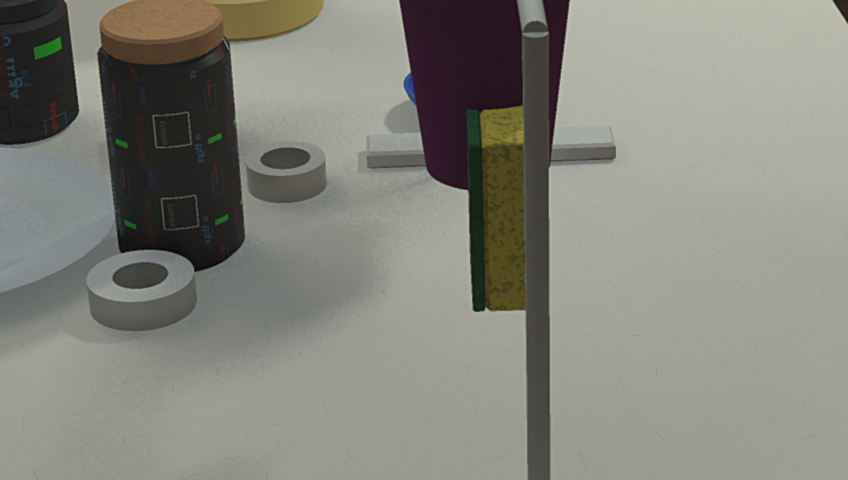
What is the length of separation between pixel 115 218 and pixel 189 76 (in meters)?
0.116

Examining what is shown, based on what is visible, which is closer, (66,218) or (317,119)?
(66,218)

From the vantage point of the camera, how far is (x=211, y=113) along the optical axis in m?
1.223

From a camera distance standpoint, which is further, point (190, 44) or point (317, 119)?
point (317, 119)

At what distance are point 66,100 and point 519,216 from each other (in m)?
0.557

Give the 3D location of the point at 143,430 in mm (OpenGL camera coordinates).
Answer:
(-146, -99, -1115)

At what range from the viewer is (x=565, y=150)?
137.7 cm

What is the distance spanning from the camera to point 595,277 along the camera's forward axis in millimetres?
1245

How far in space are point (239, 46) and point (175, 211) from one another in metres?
0.354

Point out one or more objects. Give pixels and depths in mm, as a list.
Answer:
- sponge (496, 209): 961 mm

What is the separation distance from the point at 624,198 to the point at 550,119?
33.8cm

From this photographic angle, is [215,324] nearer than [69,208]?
Yes

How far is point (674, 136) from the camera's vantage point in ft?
4.628

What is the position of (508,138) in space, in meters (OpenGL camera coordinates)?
(0.037, 0.045, -0.952)

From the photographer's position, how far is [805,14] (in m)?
1.590

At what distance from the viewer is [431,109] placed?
0.993m

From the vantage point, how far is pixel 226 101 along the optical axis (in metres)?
1.232

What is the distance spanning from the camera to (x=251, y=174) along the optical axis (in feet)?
4.414
